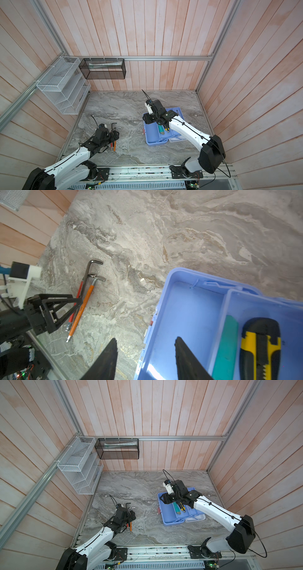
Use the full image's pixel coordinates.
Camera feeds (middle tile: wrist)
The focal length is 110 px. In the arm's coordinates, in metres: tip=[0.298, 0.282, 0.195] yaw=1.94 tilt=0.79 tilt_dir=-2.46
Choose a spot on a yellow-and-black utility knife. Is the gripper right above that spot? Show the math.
Yellow-and-black utility knife: at (260, 346)
Going straight down, the gripper lands at: (164, 325)
Offset right in the image ≈ 0.131 m
Offset up in the image ≈ -0.014 m
Image right, in the arm's axes = (cos(yaw), sin(yaw)) = (cos(1.94), sin(1.94)) = (-0.361, 0.933)
Image up, in the arm's axes = (-sin(yaw), cos(yaw)) = (-0.933, -0.361)
Move = offset right · image right + offset up · image up = 0.131 · (-0.361, 0.933) + (-0.014) · (-0.933, -0.361) = (-0.034, 0.127) m
New position = tip + move = (0.298, 0.282) + (-0.034, 0.127) = (0.264, 0.409) m
Distance to move = √((-0.034)² + 0.127²) = 0.131 m
Lined up (within 0.02 m)? 0.131 ≥ 0.02, so no
